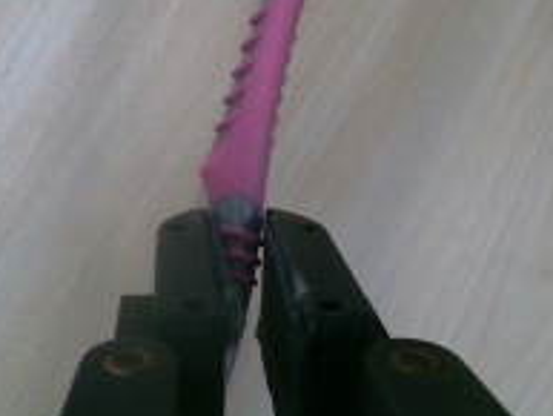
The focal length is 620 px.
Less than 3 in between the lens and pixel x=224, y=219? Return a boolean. False
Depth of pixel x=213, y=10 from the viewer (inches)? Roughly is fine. About 6 in.
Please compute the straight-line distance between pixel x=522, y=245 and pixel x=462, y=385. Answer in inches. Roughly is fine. About 4 in.
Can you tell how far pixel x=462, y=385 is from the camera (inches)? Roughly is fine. About 3 in.
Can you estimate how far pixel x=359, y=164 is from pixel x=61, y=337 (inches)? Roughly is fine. About 3 in.
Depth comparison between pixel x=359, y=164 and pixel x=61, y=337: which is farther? Pixel x=359, y=164.
